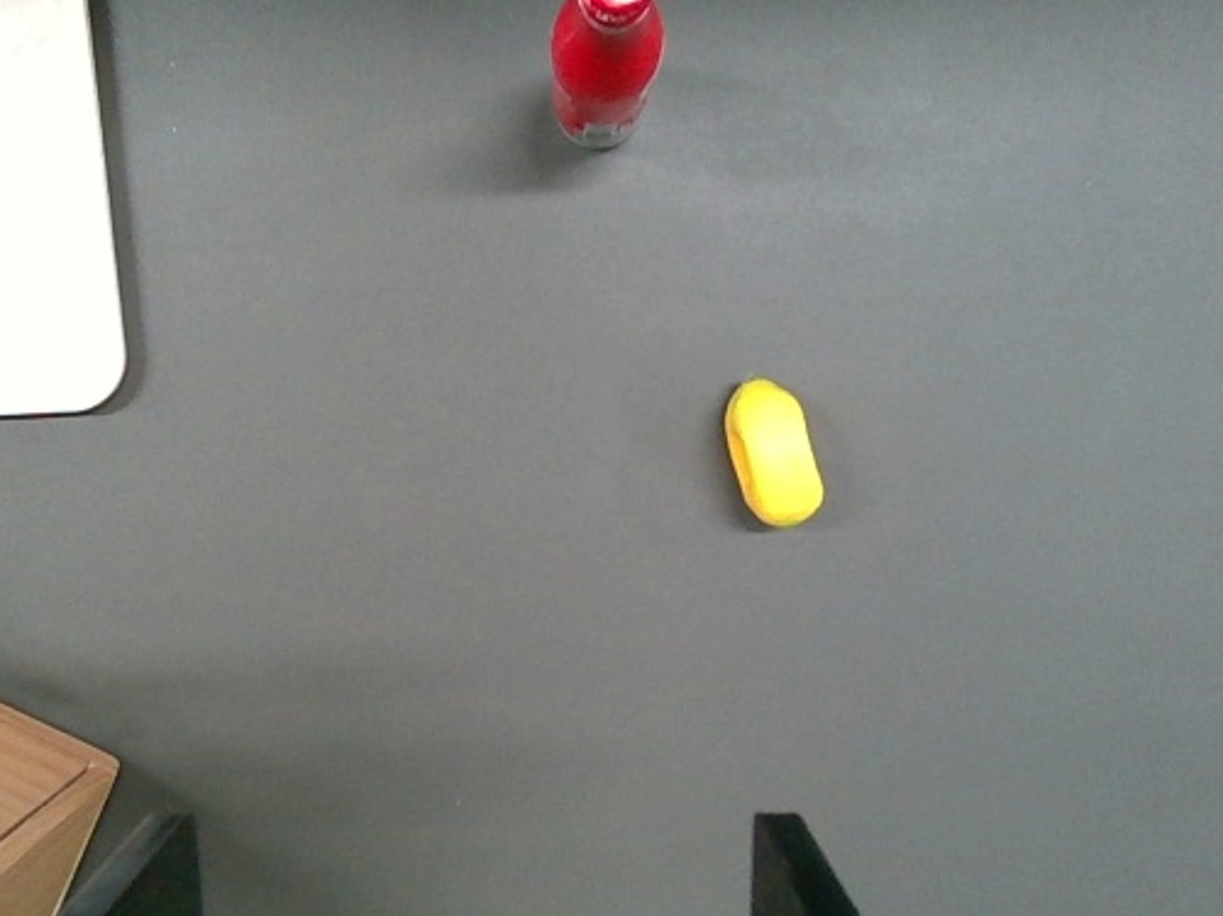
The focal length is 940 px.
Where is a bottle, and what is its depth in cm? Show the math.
Pixel: (606, 32)
Endpoints: (552, 45), (662, 45)
Apparent span = 662 - 552 = 110 px
True span ≈ 4.7 cm
Distance from the camera = focal length * true span / apparent span = 940 * 4.7 / 110 = 40.2 cm
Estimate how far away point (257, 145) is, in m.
0.539
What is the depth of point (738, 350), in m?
0.550
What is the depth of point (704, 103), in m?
0.531
